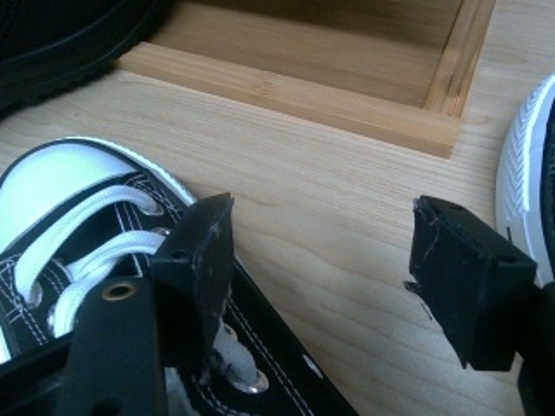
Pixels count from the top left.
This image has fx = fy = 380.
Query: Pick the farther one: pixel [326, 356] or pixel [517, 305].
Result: pixel [326, 356]
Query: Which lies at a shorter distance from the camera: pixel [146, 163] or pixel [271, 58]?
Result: pixel [146, 163]
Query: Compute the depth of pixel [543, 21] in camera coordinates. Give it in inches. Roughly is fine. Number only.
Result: 10
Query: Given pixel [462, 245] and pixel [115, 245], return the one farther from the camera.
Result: pixel [115, 245]
